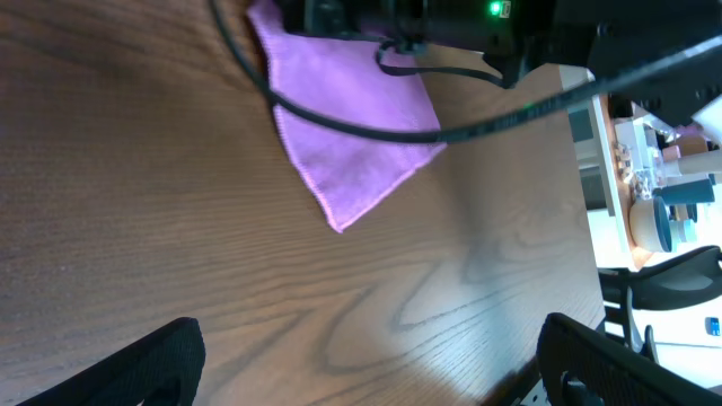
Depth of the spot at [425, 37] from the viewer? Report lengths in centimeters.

20.9cm

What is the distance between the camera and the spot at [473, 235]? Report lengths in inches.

19.6in

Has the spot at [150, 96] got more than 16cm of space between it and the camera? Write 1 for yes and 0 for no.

1

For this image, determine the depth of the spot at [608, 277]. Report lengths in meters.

1.680m

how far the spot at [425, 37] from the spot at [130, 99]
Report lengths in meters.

0.187m

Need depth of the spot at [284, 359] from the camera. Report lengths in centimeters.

28.1cm

